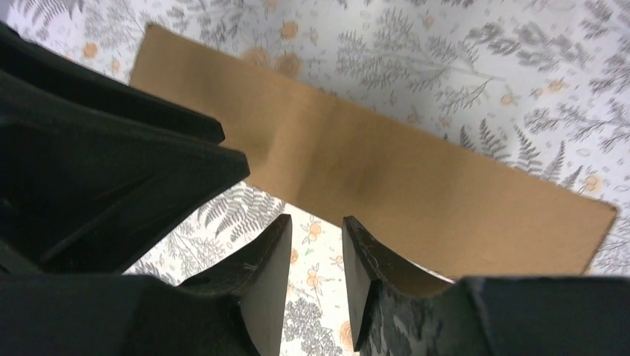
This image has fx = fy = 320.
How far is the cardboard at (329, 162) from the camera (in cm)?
16.3
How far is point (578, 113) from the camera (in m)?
0.291
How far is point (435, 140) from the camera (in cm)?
15.1
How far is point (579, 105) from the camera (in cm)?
29.0
